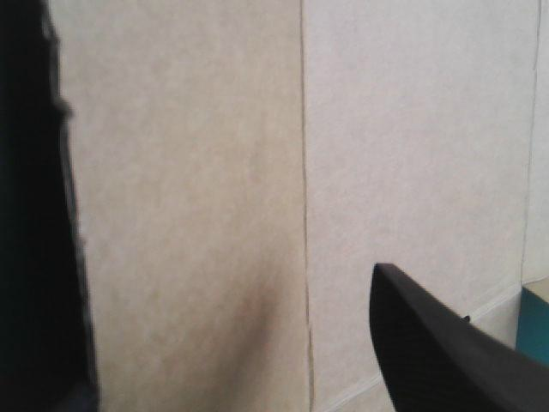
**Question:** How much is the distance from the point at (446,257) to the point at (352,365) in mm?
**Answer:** 76 millimeters

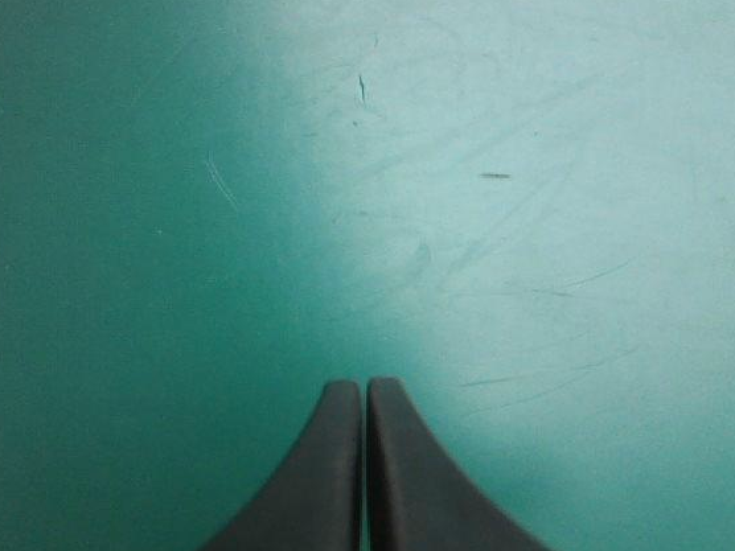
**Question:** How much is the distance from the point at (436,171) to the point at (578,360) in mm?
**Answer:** 68 millimeters

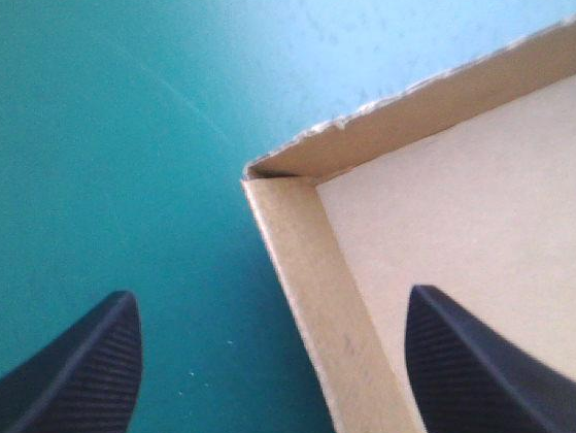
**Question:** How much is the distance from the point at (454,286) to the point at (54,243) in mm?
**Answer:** 237 millimeters

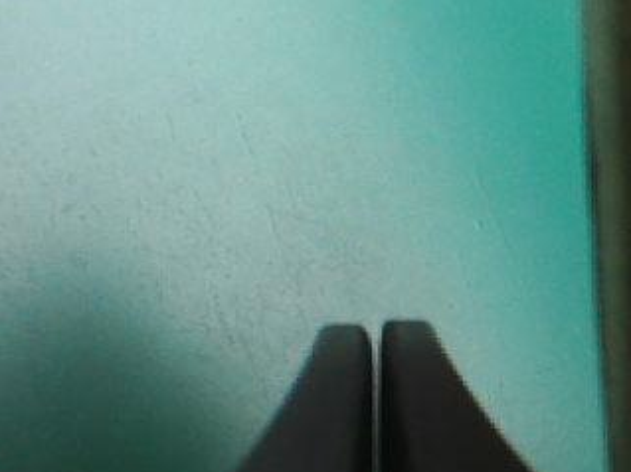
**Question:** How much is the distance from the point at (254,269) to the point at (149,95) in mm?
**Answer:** 101 millimeters

